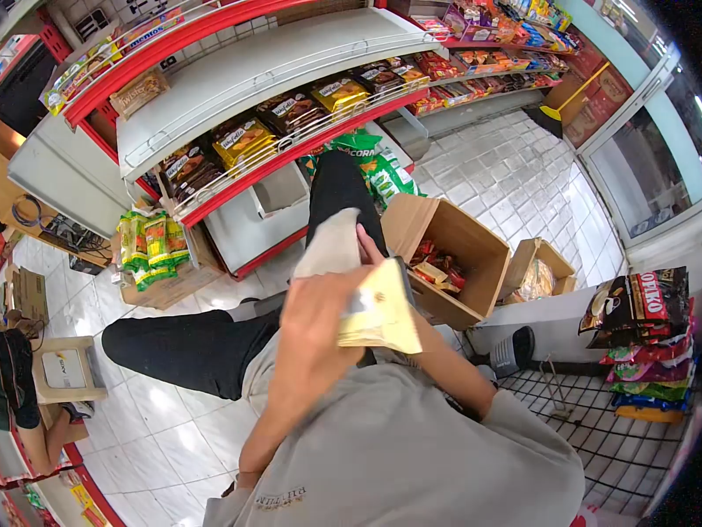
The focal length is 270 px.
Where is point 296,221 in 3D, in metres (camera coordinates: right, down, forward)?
(-0.206, -0.159, 0.997)

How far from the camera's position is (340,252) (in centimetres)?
37.2

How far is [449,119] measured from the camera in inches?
56.39

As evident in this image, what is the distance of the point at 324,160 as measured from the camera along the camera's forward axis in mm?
755

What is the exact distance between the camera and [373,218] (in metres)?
0.68

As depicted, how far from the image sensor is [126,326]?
49.8cm

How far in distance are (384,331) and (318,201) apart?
0.53 meters

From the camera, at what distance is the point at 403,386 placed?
40.3 cm

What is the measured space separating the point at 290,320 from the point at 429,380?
0.31 m

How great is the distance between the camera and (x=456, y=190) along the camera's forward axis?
1.41m

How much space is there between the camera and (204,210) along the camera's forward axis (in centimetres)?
61.3

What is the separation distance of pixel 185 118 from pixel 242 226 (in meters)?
0.64

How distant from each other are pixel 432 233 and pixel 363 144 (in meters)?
0.44

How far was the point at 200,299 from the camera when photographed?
3.581 feet

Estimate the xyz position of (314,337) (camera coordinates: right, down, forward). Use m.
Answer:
(-0.031, 0.064, 0.226)

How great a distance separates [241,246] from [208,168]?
0.48 m

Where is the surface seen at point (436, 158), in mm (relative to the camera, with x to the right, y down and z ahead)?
(515, -612, 1457)
